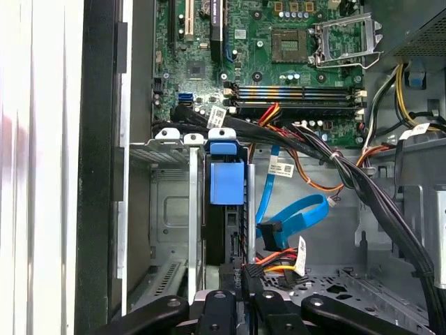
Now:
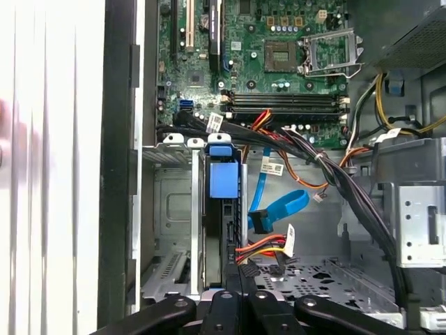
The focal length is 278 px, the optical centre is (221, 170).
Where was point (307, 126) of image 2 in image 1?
[319, 122]
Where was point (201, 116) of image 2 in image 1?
[202, 112]
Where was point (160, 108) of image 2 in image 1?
[157, 102]
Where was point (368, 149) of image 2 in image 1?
[389, 147]
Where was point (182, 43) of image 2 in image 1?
[181, 31]
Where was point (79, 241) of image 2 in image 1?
[68, 249]
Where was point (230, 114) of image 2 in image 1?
[234, 108]
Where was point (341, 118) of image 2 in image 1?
[357, 113]
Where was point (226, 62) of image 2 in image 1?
[230, 52]
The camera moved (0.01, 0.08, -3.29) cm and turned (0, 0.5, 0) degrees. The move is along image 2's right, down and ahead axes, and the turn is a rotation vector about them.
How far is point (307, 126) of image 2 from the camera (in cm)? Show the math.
In image 1: (319, 122)
Lens distortion: small
Corrected for the turn = (319, 122) rotated by (0, -0.5, 0) degrees = (316, 122)
Parallax in x = 316 - 307 = 9 px, too small to triangulate
Depth by eye: about 34.1 cm
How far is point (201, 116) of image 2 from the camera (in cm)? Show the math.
In image 1: (202, 112)
Lens distortion: small
Corrected for the turn = (202, 112) rotated by (0, -0.5, 0) degrees = (200, 112)
Parallax in y = 112 - 116 = -4 px, too small to triangulate
Depth by eye: about 33.9 cm
